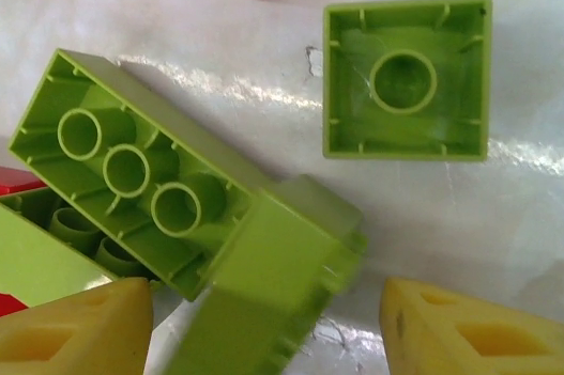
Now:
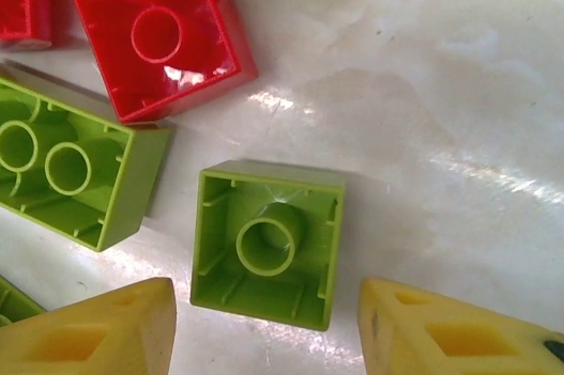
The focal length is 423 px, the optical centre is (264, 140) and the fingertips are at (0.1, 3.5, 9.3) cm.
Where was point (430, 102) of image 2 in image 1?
out of view
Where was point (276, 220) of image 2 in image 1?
[413, 50]
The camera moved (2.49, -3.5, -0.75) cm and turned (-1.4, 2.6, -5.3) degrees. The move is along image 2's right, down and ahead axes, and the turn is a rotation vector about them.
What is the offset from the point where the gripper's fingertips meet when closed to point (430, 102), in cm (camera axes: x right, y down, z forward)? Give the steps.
In image 1: out of view, so can't triangulate
Depth ≈ 10.4 cm
Right of the camera = (x - centre x) * depth / focal length = (430 - 264) * 10.4 / 423 = 4.1 cm
Down from the camera = (y - centre y) * depth / focal length = (102 - 140) * 10.4 / 423 = -0.9 cm
Offset = (right, down, depth) - fingertips = (4.1, -0.9, 10.4) - (0.1, 3.5, 9.3) = (4.0, -4.4, 1.1) cm
Between the fingers? no
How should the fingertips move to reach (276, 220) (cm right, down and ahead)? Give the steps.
In image 1: (413, 50)
Lens distortion: small
Without the rotation = (413, 50) rotated by (1.4, -2.6, 5.3) degrees = (400, 54)
Disparity in y = 54 - 220 = -166 px
Pixels from centre = 54 - 140 = -86 px
Depth = (focal length * move down - pixels from centre * move ahead) / disparity = (423 * (-3.5) - (-86) * (-0.75)) / (-166) = (-1480.5 - 64.5) / (-166) = -1545 / (-166) = 9.3 cm
Right of the camera = (x - centre x) * depth / focal length = (276 - 264) * 9.3 / 423 = 0.3 cm
Down from the camera = (y - centre y) * depth / focal length = (220 - 140) * 9.3 / 423 = 1.8 cm
Offset = (right, down, depth) - fingertips = (0.3, 1.8, 9.3) - (0.1, 3.5, 9.3) = (0.2, -1.7, 0.0) cm
Between the fingers? maybe
